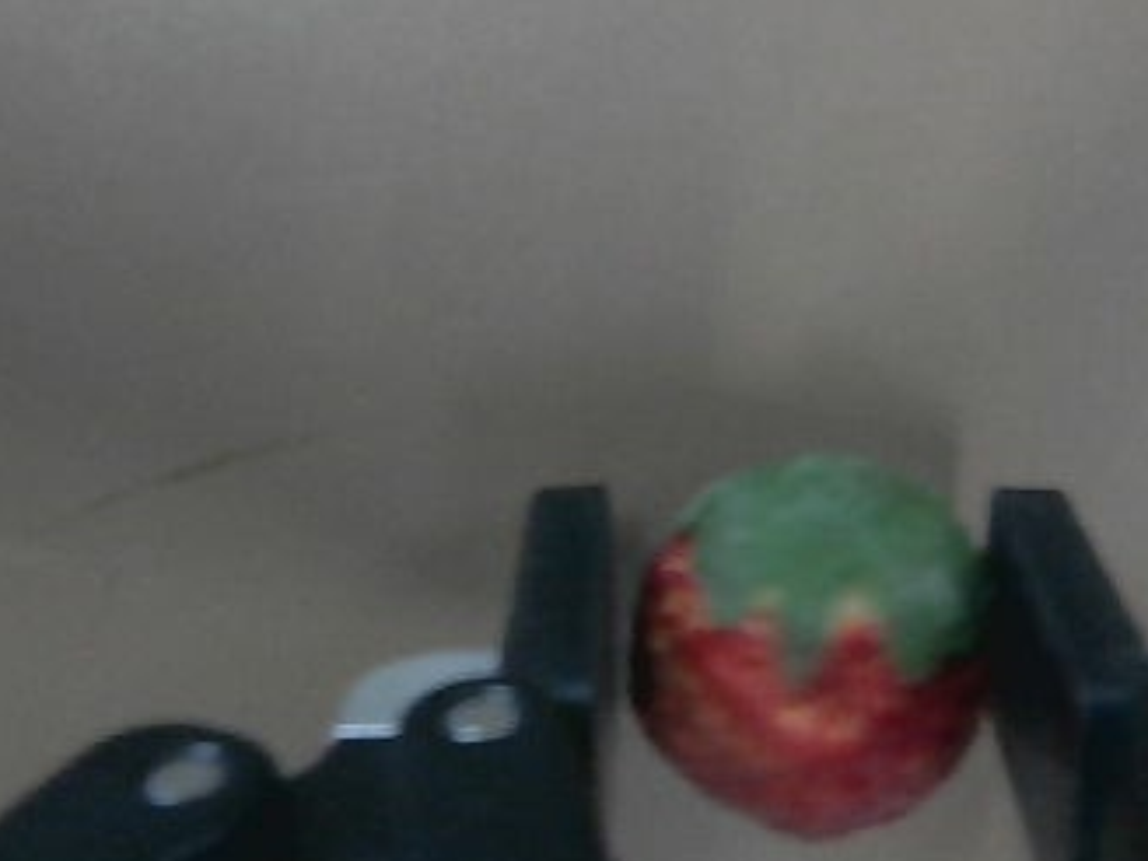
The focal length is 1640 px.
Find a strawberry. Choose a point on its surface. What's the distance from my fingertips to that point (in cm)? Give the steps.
Where the fingertips would meet: pixel (800, 604), depth ≈ 15.9 cm
Strawberry: pixel (806, 631), depth ≈ 13.1 cm
Forward = object depth - fingertip depth = 13.1 - 15.9 = -2.8 cm
Right of the fingertips ≈ -0.2 cm
Down from the fingertips ≈ -0.5 cm
Straight-line distance = √(forward² + right² + down²) = √((-2.8)² + (-0.2)² + (-0.5)²) = 2.9 cm
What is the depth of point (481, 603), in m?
0.16
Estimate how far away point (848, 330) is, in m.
0.15
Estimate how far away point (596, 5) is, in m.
0.14
